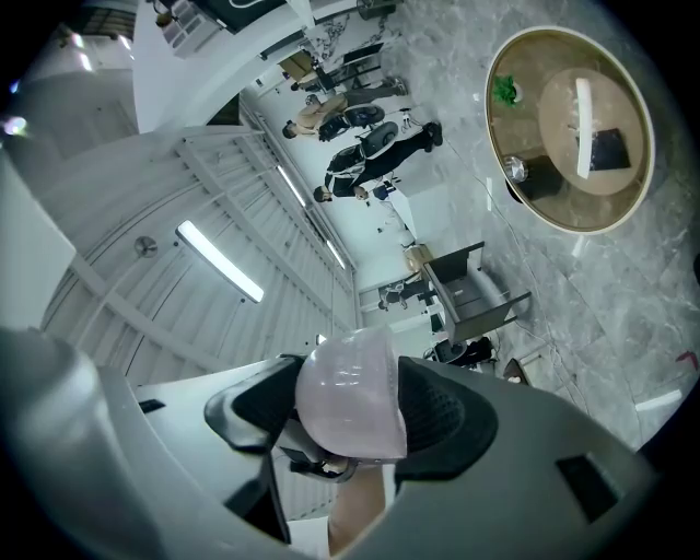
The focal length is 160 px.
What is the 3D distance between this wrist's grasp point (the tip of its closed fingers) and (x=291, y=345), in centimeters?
273.9

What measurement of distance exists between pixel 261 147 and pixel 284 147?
2.382 feet

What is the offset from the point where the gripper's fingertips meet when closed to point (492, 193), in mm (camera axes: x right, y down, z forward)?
(1243, -769, 946)

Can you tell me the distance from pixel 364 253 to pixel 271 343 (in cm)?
511.7

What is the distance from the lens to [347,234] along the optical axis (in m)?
5.972

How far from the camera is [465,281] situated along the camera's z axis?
1.775 meters

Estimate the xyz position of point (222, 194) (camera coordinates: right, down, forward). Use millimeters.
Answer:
(-1720, -1144, 1827)

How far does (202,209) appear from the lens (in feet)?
5.694

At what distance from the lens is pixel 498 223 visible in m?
1.150

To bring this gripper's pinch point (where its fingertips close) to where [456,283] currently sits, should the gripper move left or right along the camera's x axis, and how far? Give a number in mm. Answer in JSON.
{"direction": "right", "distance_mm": 1353}

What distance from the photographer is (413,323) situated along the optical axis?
434.0cm

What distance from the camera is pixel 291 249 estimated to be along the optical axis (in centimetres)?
355.7

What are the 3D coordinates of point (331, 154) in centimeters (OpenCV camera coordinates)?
(-45.2, -357.9, 420.0)

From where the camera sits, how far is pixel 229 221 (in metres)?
2.142

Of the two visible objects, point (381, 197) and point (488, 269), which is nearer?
point (488, 269)

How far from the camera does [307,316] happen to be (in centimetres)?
323.6

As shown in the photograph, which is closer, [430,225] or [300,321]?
[430,225]

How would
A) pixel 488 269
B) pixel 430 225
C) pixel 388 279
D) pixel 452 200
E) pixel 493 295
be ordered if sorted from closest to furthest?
pixel 493 295
pixel 488 269
pixel 452 200
pixel 430 225
pixel 388 279

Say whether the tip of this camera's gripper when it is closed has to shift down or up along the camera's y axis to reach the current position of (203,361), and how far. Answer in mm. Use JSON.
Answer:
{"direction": "down", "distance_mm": 690}

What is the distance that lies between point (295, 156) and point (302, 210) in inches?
66.53

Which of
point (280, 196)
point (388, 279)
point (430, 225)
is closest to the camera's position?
point (430, 225)

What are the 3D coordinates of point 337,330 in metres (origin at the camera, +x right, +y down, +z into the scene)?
(-0.263, 1.408, 4.208)

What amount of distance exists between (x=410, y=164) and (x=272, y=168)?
121.30 inches

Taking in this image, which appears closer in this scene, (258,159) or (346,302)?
(258,159)

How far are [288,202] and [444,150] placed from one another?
3.464m

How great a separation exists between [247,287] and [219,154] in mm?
2536

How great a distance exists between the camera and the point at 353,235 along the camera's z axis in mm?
6015
